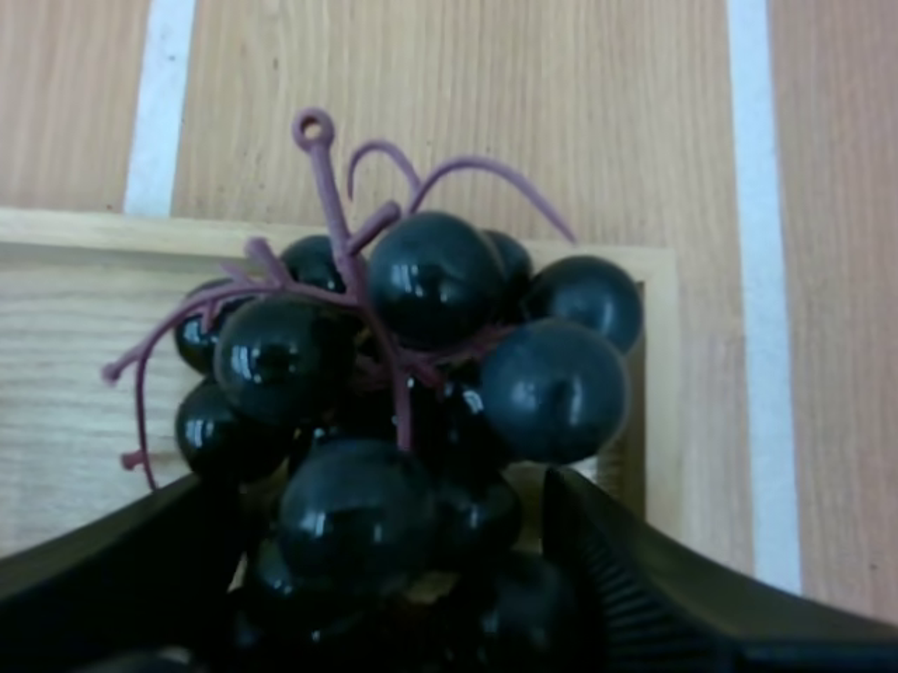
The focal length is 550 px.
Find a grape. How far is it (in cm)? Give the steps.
Pixel: (427, 279)
Edge pixels: (375, 308), (494, 248)
Size in the image = √((494 − 375)² + (308 − 248)²) = 133 px
Physical size ≈ 2.0 cm
Distance = focal length × physical size ÷ size in the image = 550 × 2.0 ÷ 133 = 8.3 cm
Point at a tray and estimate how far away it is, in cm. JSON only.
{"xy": [84, 363], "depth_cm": 12.6}
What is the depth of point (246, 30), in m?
0.147
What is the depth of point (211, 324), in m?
0.094
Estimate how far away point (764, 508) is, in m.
0.135
